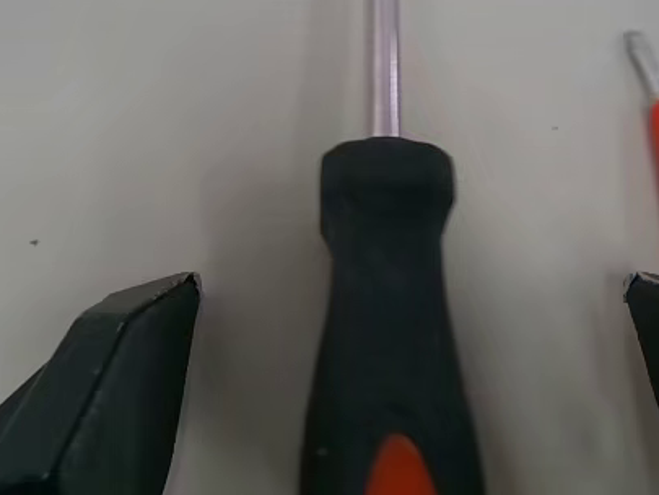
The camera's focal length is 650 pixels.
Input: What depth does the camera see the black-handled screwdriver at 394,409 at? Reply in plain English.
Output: It's roughly 0.077 m from the lens.
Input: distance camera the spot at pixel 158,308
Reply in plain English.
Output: About 0.083 m from the camera.
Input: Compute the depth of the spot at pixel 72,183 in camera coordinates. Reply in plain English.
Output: Roughly 0.107 m from the viewpoint.
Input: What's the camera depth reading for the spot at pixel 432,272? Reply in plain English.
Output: The spot at pixel 432,272 sits about 0.091 m away.
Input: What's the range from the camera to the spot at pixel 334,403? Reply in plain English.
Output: 0.079 m or so.
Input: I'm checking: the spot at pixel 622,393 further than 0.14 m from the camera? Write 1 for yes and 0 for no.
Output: 0
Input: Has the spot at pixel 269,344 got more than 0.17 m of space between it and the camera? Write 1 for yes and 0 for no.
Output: 0
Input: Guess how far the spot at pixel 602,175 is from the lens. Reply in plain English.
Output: It's roughly 0.109 m from the lens.
